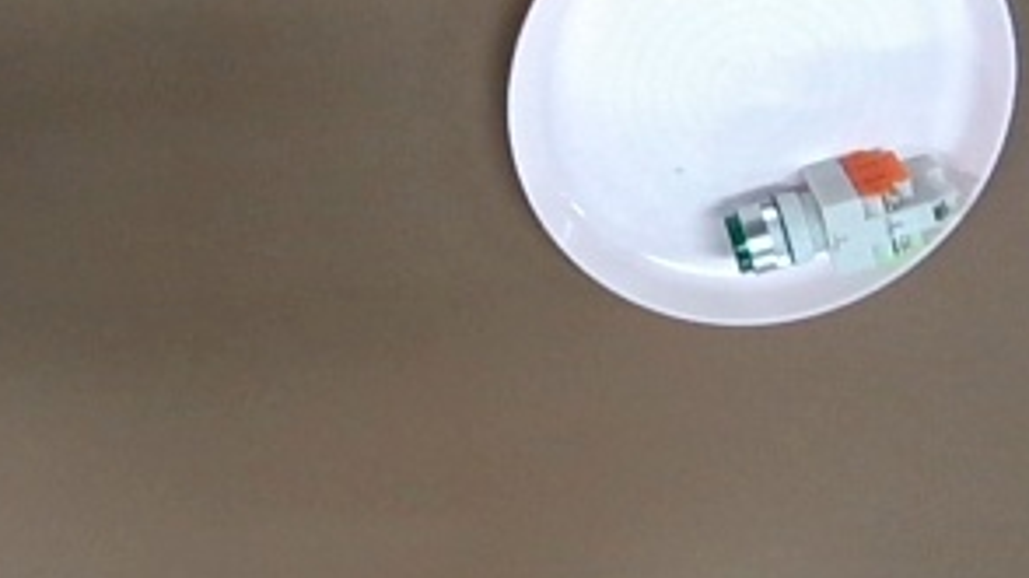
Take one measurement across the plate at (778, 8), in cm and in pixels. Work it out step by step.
Real size ≈ 18.6 cm
Edge pixels: (509, 87), (1013, 87)
Size in the image = 1013 - 509 = 504 px
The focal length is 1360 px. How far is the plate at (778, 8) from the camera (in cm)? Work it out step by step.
Depth = focal length × real size / size in the image = 1360 × 18.6 / 504 = 50.2 cm
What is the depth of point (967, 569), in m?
0.602
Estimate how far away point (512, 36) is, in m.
0.508
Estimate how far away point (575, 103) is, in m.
0.513
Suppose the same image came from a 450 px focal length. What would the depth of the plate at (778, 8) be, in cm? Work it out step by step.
Depth = focal length × real size / size in the image = 450 × 18.6 / 504 = 16.6 cm
